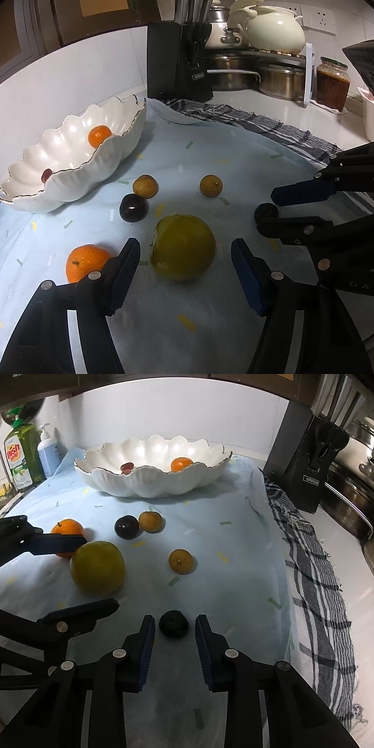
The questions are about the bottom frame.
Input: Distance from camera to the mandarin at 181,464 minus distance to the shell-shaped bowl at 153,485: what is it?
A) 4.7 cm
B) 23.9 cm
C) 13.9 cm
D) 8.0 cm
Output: D) 8.0 cm
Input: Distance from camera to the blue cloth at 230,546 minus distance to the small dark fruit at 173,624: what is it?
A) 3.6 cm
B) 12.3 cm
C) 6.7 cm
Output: C) 6.7 cm
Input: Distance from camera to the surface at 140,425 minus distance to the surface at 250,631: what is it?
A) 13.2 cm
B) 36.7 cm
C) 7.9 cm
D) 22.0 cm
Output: D) 22.0 cm
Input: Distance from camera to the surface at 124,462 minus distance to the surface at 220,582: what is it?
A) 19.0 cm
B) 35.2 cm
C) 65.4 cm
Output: A) 19.0 cm
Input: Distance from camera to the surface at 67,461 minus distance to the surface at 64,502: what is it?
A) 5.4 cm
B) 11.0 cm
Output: B) 11.0 cm
